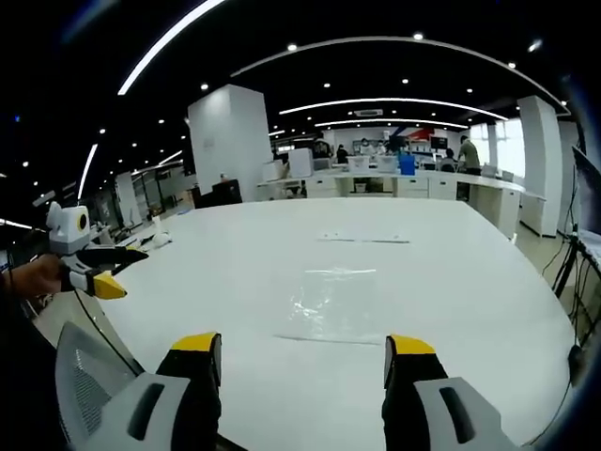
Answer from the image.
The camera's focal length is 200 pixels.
**Tell me the distance from the viewpoint to the point at (273, 251).**
Roughly 608 millimeters.

**quick check: the point at (410, 314) or the point at (407, 346) closer to cam?**
The point at (407, 346).

**Is the point at (308, 194) in excess of 1000 millimeters from the lens? Yes or no?**
Yes.

**The point at (437, 271) or the point at (330, 206): which one is farther away from the camera?**
The point at (330, 206).

**What is the distance between the camera and the point at (335, 172)?**
Roughly 2682 millimeters.

